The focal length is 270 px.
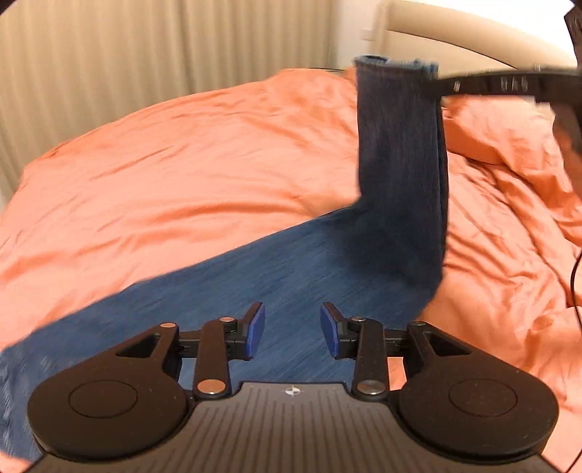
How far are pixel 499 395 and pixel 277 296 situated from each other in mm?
287

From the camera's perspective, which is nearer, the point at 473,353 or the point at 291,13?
the point at 473,353

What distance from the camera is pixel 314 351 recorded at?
282 mm

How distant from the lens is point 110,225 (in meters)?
0.41

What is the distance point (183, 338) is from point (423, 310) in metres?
0.30

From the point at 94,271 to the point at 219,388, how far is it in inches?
16.10

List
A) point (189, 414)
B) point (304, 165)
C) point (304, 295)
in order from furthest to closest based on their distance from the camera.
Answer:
point (304, 165) > point (304, 295) > point (189, 414)

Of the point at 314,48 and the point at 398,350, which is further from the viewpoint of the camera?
the point at 314,48

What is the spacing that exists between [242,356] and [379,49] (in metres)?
1.99

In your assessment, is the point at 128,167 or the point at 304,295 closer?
the point at 304,295

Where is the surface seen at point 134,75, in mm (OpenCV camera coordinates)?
(-932, -994, 1169)

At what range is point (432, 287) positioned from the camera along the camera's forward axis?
321 mm

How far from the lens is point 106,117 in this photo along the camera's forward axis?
1.21 meters

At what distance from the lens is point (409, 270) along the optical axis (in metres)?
0.34

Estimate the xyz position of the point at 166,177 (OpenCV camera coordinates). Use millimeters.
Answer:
(-274, -145, 532)

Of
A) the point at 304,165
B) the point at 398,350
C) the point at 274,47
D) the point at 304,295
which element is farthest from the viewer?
the point at 274,47

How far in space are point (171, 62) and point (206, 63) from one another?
0.24 metres

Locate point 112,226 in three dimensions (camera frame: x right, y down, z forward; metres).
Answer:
(-0.327, -0.034, 0.414)

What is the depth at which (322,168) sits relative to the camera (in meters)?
0.57

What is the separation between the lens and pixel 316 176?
0.54 meters

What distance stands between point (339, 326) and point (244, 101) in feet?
3.17

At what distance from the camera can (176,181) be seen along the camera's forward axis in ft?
1.70

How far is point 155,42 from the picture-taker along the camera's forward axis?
1.11 meters
